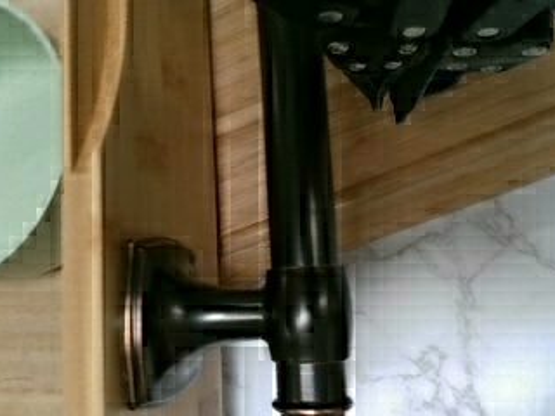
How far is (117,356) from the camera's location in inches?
5.91

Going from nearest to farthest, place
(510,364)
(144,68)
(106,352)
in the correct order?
(106,352), (144,68), (510,364)

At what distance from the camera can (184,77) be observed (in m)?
0.218

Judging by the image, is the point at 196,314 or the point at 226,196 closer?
the point at 196,314

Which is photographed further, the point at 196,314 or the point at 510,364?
the point at 510,364

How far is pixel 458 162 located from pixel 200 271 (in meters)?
0.117

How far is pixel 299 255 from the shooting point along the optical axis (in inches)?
6.37

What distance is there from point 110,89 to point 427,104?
0.439ft

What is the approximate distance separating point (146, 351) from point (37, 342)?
118 mm

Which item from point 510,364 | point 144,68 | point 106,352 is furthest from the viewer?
point 510,364

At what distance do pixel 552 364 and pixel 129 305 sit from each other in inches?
6.79

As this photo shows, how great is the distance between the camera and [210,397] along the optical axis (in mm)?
220

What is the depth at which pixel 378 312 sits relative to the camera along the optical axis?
23.8cm

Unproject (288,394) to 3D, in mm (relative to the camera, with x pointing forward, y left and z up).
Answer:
(158, -3, -55)

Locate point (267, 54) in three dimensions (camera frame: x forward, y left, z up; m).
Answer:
(0.176, 0.003, 0.051)

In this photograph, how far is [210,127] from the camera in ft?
0.793

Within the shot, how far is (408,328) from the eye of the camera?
234 millimetres

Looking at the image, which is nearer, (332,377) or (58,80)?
(332,377)

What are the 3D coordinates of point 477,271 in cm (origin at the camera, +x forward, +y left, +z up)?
(23.0, -8.7, -2.7)

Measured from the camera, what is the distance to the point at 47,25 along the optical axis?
0.862ft

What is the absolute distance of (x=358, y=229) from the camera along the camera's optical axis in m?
0.232

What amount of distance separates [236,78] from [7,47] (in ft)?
0.331

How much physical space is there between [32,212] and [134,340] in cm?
12.3
